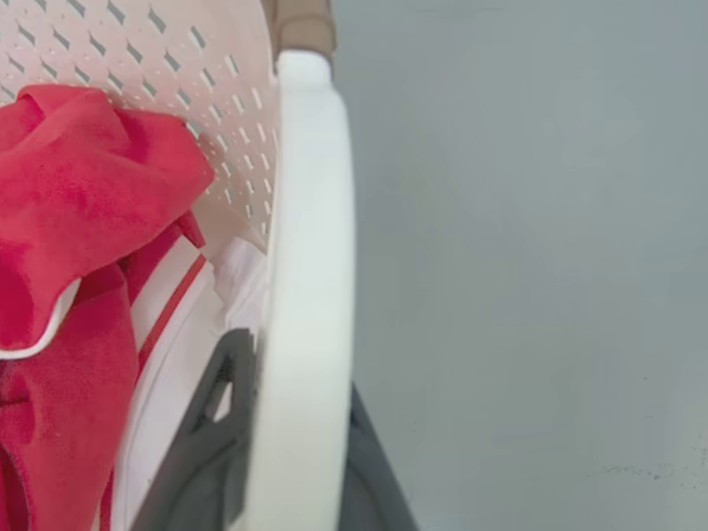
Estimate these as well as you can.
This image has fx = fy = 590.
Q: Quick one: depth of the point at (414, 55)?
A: About 25.9 cm
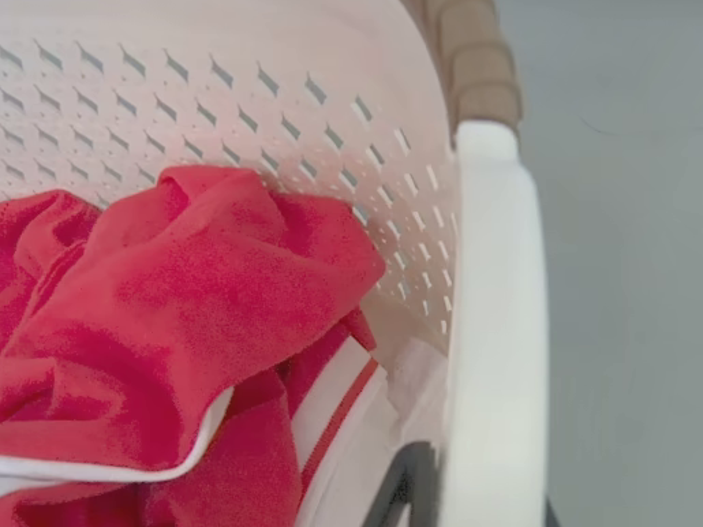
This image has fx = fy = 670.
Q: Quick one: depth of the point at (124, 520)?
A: About 14.1 cm
